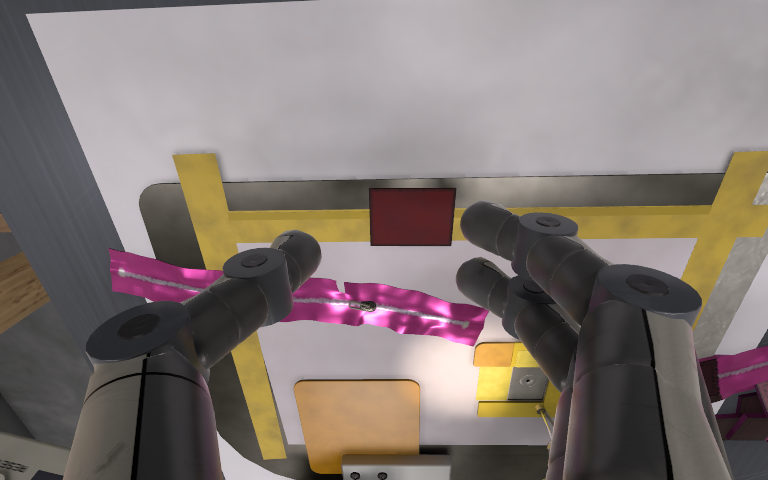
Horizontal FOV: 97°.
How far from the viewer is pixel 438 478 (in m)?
0.28

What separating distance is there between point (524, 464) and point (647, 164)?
25.2cm

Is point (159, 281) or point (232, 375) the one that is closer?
point (159, 281)

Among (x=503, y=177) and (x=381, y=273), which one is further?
(x=381, y=273)

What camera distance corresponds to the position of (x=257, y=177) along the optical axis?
7.17 inches

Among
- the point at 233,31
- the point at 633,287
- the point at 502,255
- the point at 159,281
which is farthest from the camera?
the point at 159,281

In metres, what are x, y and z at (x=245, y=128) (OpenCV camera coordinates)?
(-0.069, -0.056, 0.171)

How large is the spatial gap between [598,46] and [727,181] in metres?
0.10

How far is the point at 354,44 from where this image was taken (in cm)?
15.4

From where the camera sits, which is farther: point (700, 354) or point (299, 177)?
point (700, 354)

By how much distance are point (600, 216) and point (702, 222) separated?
55mm

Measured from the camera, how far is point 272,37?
15.3 centimetres

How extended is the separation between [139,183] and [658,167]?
0.27 meters

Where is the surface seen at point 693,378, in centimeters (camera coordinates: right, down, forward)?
(4.8, 2.1, 5.3)

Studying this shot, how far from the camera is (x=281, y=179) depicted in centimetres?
18.2

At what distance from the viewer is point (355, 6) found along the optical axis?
0.483 feet

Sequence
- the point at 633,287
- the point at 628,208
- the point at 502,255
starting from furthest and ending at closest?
1. the point at 628,208
2. the point at 502,255
3. the point at 633,287

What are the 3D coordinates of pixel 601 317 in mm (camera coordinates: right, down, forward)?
(41, 15, 65)

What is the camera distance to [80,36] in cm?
15.5

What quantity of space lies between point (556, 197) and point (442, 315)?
0.313 ft

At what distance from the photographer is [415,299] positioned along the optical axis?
0.21 metres

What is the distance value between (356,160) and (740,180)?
197 millimetres

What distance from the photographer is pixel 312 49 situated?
6.10 inches
